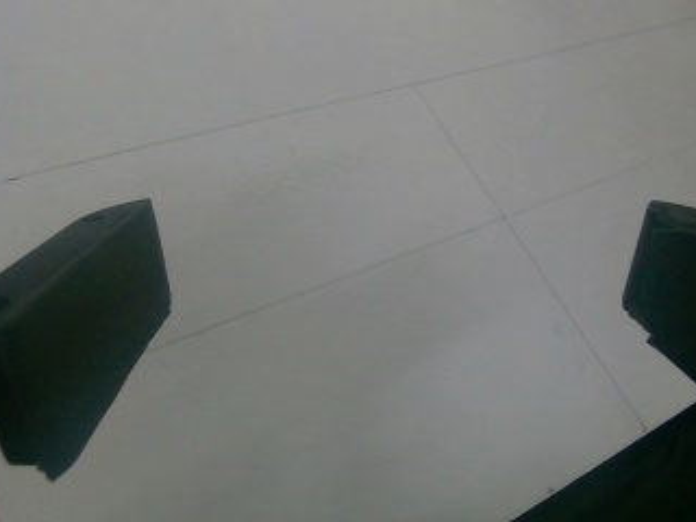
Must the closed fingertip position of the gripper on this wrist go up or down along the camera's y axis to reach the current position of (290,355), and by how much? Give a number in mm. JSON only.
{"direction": "down", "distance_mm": 41}

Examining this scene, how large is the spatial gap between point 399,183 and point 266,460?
0.133m

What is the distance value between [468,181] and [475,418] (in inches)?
4.49

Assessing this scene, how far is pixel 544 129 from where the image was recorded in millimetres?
257

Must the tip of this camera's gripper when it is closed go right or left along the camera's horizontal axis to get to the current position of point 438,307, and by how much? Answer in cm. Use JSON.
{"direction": "right", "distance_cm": 2.9}

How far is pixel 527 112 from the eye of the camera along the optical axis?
0.261 meters

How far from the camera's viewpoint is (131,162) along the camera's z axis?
21.1 centimetres

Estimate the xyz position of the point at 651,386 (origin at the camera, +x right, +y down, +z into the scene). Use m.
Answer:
(0.129, 0.053, 0.195)

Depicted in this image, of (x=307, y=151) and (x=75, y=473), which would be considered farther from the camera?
(x=307, y=151)

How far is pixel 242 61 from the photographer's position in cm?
24.9

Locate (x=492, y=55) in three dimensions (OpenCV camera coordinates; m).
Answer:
(0.087, -0.124, 0.280)

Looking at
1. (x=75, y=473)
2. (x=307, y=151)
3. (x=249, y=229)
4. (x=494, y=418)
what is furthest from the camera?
(x=307, y=151)

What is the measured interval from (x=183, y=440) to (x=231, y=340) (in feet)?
0.124

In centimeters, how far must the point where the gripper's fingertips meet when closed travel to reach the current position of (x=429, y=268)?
10.3

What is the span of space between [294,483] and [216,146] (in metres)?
0.148

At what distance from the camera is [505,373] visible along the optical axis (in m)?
0.189

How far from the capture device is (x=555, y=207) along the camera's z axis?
23.2cm

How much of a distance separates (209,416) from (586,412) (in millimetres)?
146

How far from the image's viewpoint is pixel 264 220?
20.6 centimetres

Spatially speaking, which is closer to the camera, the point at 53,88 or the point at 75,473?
the point at 75,473

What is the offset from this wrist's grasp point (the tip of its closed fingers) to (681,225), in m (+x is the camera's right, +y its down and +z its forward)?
(0.044, -0.001, -0.035)

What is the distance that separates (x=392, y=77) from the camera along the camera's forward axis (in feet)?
0.850

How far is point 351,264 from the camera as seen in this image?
202 mm

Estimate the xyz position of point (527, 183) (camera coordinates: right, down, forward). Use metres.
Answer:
(0.091, -0.039, 0.237)

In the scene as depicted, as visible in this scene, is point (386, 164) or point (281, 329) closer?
point (281, 329)

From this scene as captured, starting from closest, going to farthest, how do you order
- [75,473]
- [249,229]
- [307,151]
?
[75,473] → [249,229] → [307,151]

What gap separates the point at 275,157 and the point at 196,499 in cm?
14.4
